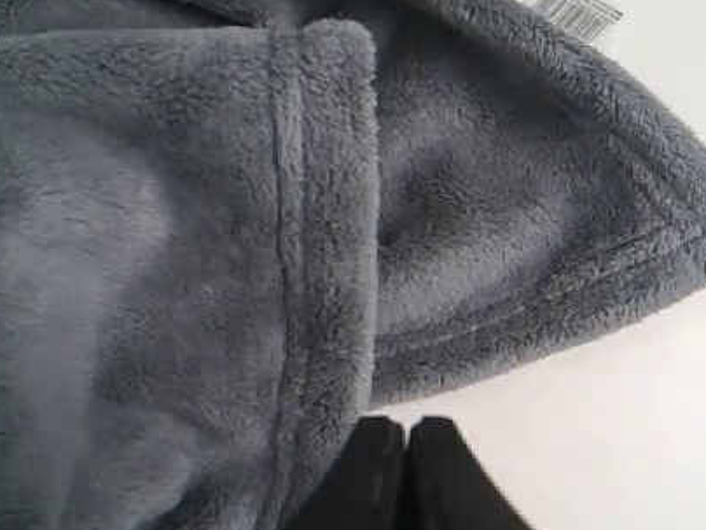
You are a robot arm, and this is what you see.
Along the viewing direction, how far away is the point at (367, 390), in m? No need to be exact. The camera sees the point at (367, 390) at a depth of 0.23 m.
Along the viewing direction, how far away is the point at (483, 319), in m? No need to be exact. The camera sees the point at (483, 319) at a depth of 0.26 m.
Along the viewing direction, how far away is the point at (595, 277), in m? No need to be exact. The camera sees the point at (595, 277) at a depth of 0.26 m.
Along the viewing direction, how far away is the point at (170, 306), in m? No need to be exact. The camera sees the point at (170, 306) at a depth of 0.22 m.
